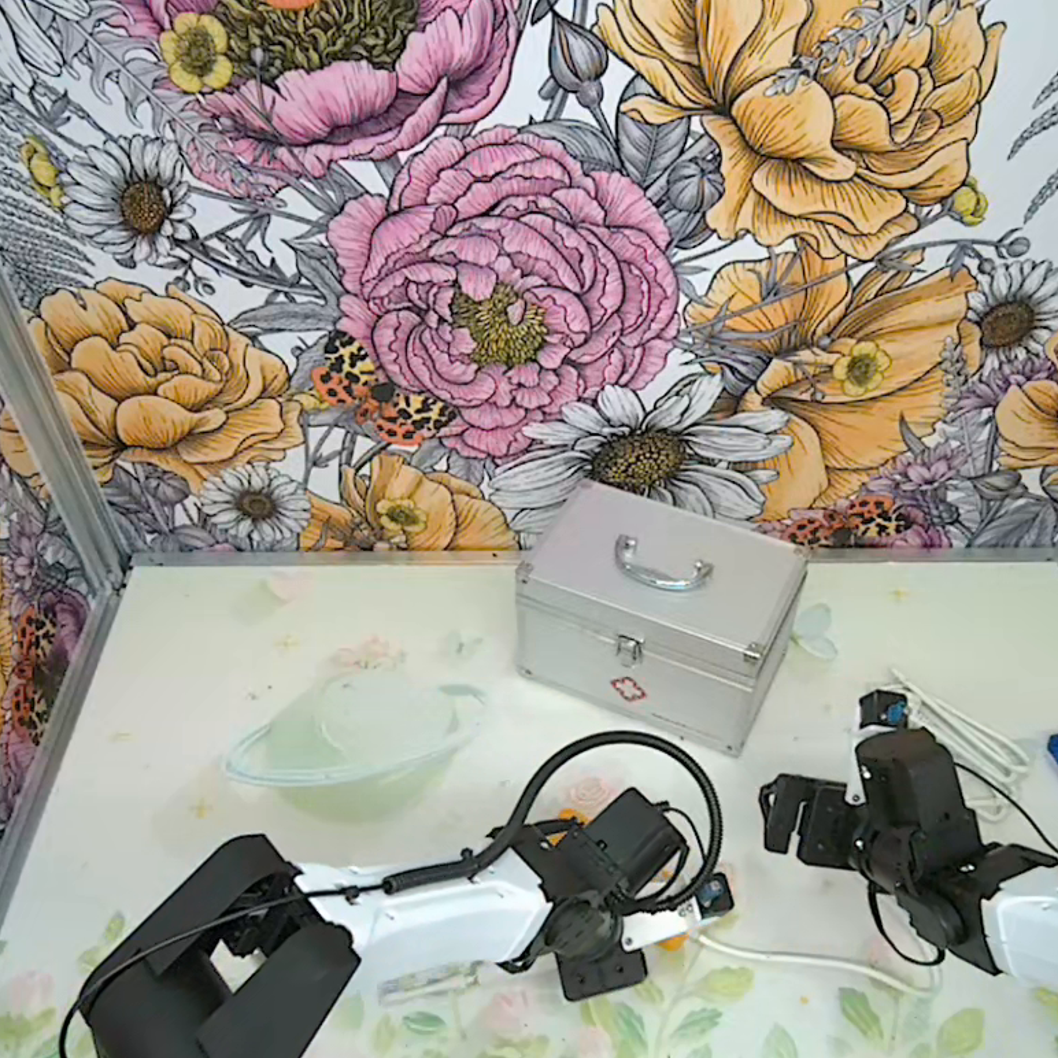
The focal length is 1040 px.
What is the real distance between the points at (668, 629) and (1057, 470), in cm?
55.4
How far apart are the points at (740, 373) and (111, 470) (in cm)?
70.7
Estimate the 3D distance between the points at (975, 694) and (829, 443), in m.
0.32
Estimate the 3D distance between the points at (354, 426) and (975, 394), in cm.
66.6
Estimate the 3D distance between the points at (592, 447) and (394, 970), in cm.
72.6
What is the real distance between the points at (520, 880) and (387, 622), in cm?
60.5
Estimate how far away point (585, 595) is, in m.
0.99
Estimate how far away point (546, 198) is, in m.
0.94
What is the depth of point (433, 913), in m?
0.56
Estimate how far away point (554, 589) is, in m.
1.00
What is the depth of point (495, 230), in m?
0.96
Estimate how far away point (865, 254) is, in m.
0.99
